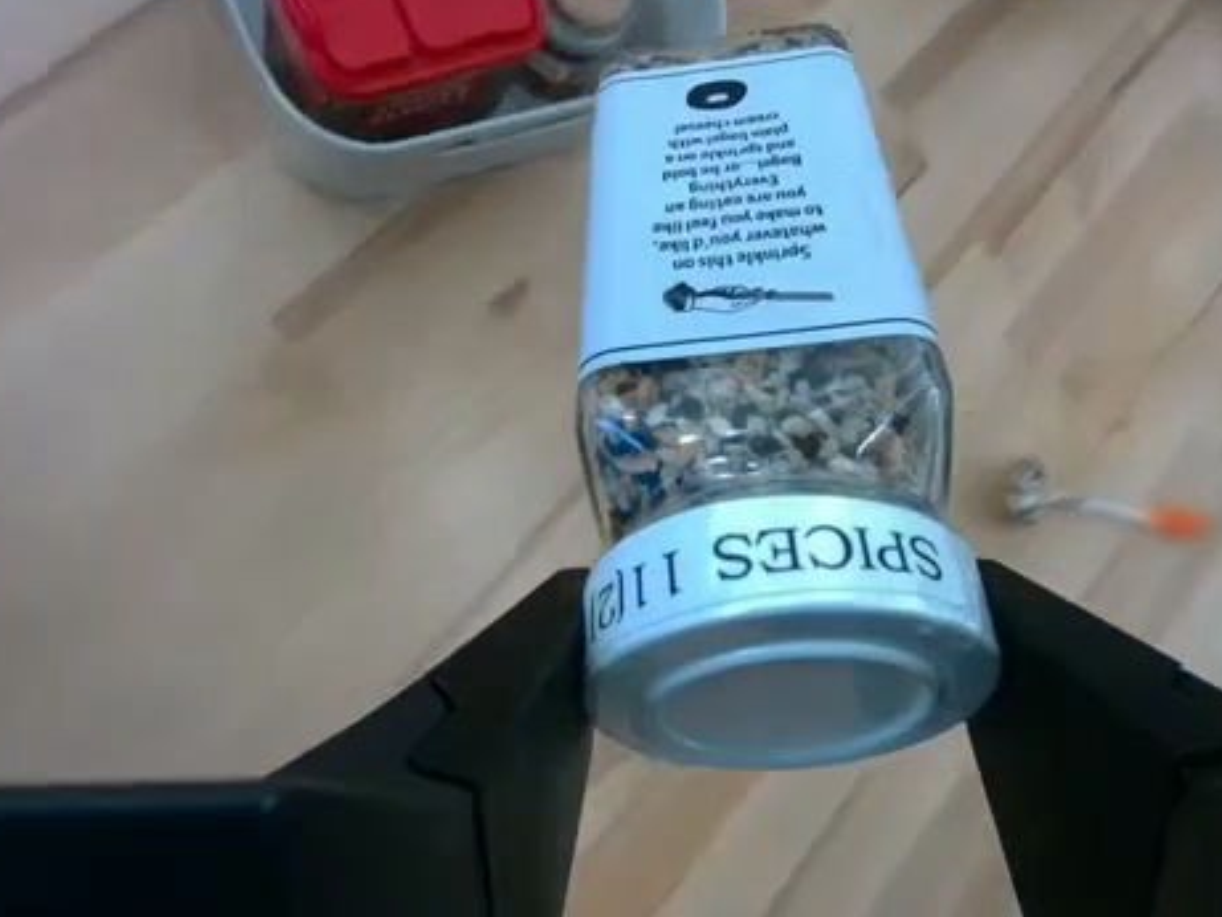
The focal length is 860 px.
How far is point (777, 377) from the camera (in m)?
0.09
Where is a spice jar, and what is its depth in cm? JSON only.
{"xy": [748, 258], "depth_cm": 10.3}
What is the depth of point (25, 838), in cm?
3.6
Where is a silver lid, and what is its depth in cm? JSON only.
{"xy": [629, 640], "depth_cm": 8.0}
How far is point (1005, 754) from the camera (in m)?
0.09
